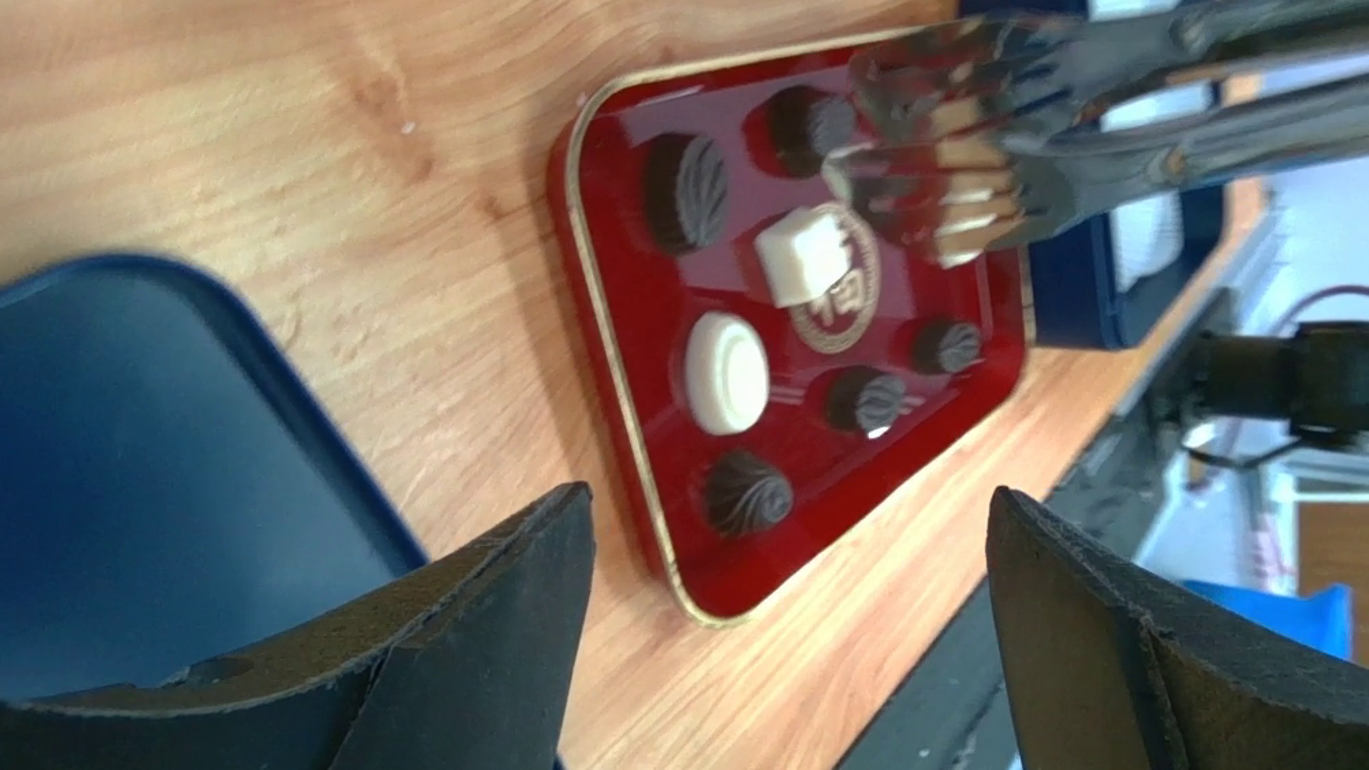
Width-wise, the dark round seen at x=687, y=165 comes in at 1.0 inches.
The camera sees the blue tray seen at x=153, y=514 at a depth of 6.9 inches.
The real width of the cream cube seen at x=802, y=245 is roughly 1.3 inches.
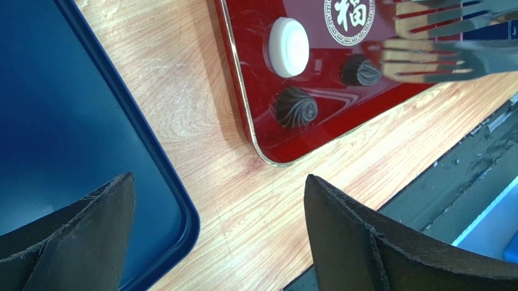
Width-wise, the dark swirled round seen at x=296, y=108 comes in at 1.1 inches.
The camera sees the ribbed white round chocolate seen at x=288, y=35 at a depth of 9.5 inches.
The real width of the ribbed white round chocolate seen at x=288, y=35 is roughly 1.1 inches.
